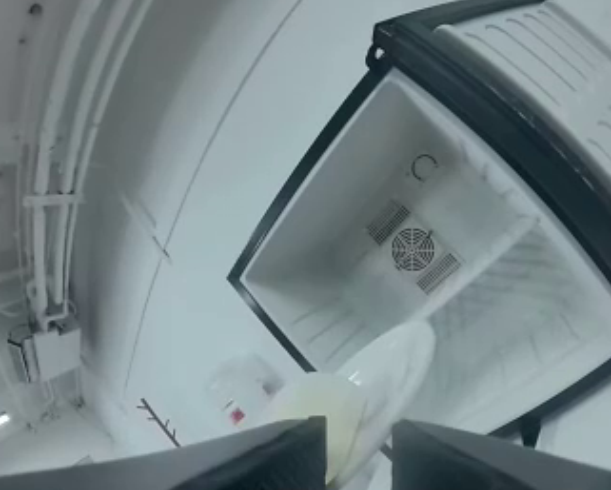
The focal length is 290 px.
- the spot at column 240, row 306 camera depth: 143.3 centimetres
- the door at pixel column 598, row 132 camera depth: 21.2 centimetres
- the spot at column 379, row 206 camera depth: 53.3 centimetres
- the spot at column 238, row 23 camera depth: 122.2 centimetres
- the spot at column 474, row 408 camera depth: 33.4 centimetres
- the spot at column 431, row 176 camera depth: 47.3 centimetres
